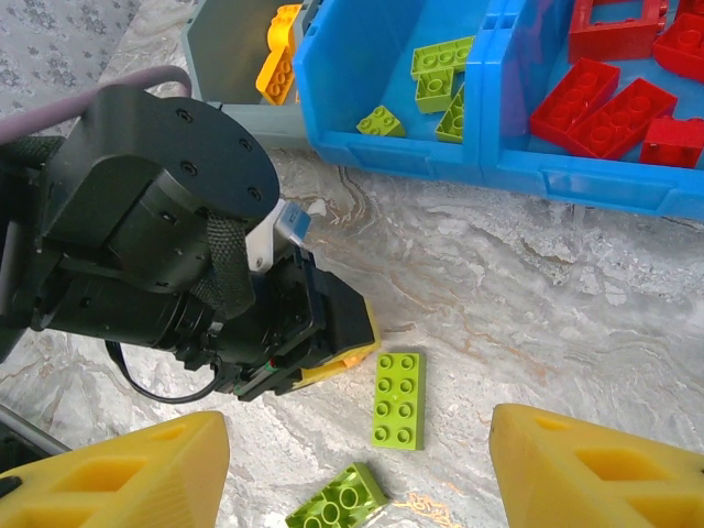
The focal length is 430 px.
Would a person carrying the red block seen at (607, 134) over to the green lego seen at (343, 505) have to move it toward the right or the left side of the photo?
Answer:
left
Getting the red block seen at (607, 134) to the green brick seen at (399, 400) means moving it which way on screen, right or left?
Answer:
left
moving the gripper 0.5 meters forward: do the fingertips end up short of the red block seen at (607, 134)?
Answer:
no
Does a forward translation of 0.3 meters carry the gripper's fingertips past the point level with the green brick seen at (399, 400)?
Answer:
yes
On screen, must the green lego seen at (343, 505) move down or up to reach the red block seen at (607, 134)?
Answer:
up
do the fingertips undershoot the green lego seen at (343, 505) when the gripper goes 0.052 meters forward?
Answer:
yes
